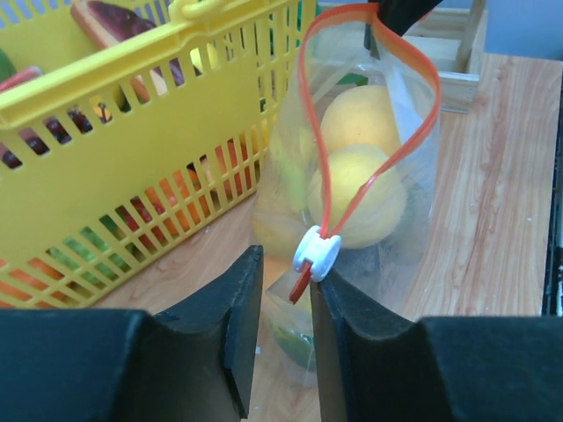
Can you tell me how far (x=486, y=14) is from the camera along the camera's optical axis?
54.8 centimetres

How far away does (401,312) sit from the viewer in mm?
328

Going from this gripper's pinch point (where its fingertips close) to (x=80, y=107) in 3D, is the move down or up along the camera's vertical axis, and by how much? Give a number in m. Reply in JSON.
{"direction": "up", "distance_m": 0.090}

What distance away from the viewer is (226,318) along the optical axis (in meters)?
0.075

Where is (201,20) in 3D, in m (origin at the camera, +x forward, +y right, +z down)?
(0.234, -0.059, -0.133)

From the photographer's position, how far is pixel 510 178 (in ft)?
1.374

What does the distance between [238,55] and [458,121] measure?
13.95 inches

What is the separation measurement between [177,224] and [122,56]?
19.1 cm

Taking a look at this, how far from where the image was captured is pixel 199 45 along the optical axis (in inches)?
10.00

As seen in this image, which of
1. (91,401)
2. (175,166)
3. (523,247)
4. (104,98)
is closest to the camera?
(91,401)

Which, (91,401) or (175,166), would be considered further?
(175,166)

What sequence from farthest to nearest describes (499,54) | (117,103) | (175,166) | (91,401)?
(499,54)
(175,166)
(117,103)
(91,401)

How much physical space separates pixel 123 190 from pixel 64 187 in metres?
0.046

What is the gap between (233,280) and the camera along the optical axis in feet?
0.343

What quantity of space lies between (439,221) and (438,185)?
0.057 m

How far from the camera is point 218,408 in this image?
0.236ft

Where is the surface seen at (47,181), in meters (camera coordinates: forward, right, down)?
(0.245, -0.172, -0.024)

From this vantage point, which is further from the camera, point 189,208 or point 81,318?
point 189,208

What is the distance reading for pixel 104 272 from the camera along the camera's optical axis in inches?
13.50

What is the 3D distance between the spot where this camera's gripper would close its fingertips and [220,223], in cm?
28.3

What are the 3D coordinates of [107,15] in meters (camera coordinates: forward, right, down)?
(0.413, -0.218, -0.242)

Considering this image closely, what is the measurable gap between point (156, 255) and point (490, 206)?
38.5 centimetres

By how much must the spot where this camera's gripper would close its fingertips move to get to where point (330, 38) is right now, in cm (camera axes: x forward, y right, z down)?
(5.4, 2.7, -12.3)

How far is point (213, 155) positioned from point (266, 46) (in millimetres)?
112

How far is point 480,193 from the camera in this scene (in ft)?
1.338

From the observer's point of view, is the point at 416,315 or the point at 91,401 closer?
the point at 91,401

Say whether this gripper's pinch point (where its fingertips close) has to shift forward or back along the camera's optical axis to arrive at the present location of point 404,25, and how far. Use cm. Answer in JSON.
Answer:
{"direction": "forward", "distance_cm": 6.6}
